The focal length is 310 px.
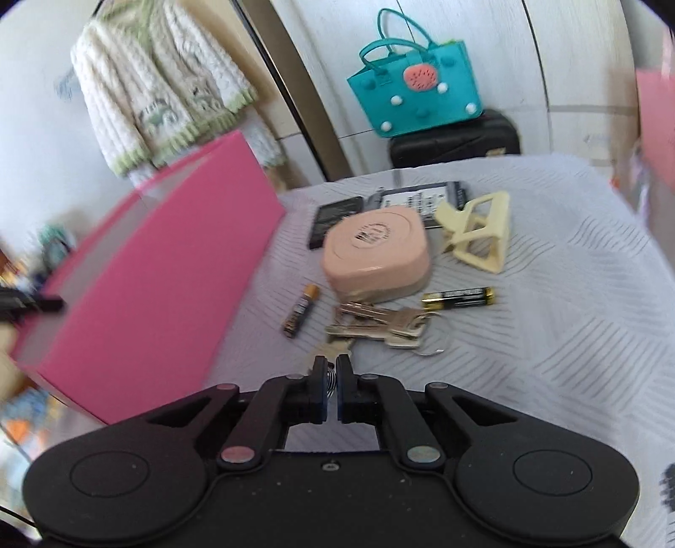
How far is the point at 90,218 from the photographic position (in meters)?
1.135

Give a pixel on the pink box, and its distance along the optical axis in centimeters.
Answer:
(139, 274), 18.4 centimeters

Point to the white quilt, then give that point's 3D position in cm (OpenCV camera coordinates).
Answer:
[570,316], at (12.2, 1.1, 12.4)

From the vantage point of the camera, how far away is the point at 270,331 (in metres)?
0.222

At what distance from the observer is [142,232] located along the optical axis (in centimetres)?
18.7

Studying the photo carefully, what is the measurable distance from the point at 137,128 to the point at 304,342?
0.970 meters

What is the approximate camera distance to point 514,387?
118 mm

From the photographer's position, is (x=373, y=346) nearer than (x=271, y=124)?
Yes

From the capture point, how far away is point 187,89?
0.812 meters

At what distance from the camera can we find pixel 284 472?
0.053 meters

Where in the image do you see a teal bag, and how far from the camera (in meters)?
[416,89], 0.612 meters

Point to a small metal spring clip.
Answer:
(332, 380)

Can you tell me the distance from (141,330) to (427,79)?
0.761m

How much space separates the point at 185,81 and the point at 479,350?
45.21 inches

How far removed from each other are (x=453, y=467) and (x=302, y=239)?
0.857 ft

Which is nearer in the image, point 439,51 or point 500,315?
point 500,315

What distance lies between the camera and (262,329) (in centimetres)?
22.8

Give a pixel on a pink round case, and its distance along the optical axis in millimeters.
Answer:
(376,253), 190 millimeters

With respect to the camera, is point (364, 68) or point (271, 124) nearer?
point (364, 68)

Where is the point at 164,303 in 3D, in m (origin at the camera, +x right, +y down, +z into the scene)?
(-0.118, 0.006, 0.202)

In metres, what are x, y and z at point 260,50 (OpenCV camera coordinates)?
(-0.179, -0.632, 0.611)

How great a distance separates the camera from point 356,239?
20.7 centimetres
